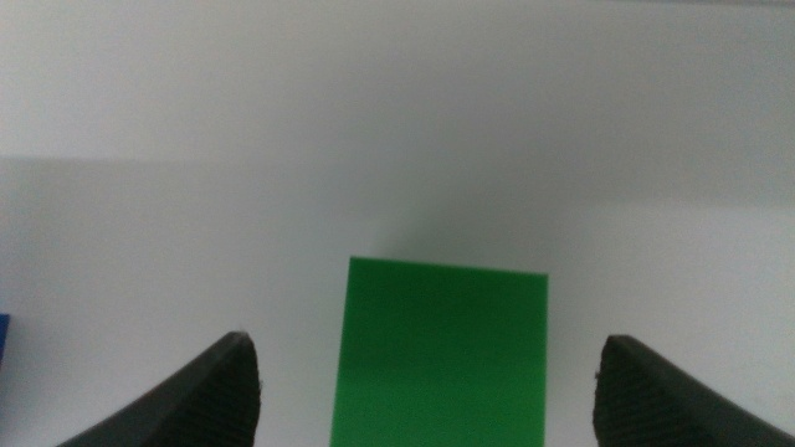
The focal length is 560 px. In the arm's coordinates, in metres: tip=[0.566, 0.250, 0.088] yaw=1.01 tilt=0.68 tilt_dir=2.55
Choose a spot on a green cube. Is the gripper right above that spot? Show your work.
Green cube: pixel (442, 373)
Going straight down, the gripper lands at: (419, 382)
Gap right in the image ≈ 0.006 m
Gap up in the image ≈ 0.002 m
Image right, in the arm's axes = (cos(yaw), sin(yaw)) = (cos(1.01), sin(1.01)) = (0.532, 0.847)
Image up, in the arm's axes = (-sin(yaw), cos(yaw)) = (-0.847, 0.532)
Move = gap right * image right + gap up * image up = 0.006 * (0.532, 0.847) + 0.002 * (-0.847, 0.532) = (0.001, 0.006) m
Goal = tip + move = (0.566, 0.250) + (0.001, 0.006) = (0.567, 0.256) m
Length of the move = sqrt(0.001^2 + 0.006^2) = 0.006 m
Lined up (within 0.02 m)? 0.006 < 0.02, so yes
